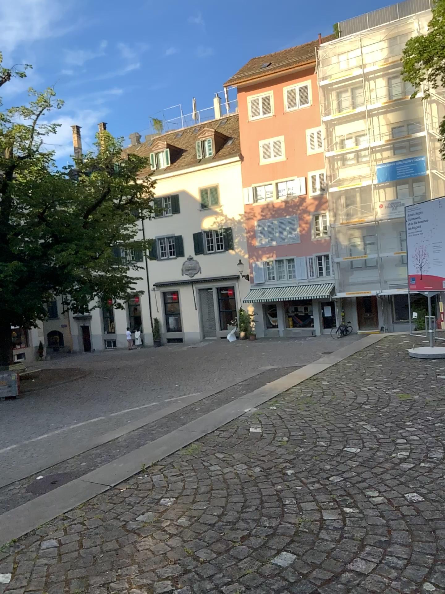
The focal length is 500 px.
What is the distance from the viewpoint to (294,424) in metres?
4.38

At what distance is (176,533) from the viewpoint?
102 inches

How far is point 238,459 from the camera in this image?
3600mm

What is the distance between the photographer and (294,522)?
2609mm

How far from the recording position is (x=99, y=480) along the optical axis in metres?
3.34

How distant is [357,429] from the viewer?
410cm

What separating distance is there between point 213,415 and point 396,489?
2.26m

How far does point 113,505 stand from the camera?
2.97m

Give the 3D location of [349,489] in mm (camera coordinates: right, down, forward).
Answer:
(763, 1181, 2947)

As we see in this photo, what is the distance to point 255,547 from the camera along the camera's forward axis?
241 cm

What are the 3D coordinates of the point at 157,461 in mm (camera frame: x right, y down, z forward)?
(-474, 1269, 3682)

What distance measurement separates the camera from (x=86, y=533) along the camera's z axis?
8.71 ft

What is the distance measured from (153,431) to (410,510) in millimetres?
2547

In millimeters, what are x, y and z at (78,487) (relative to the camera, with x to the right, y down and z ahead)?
(-932, 1284, 3242)
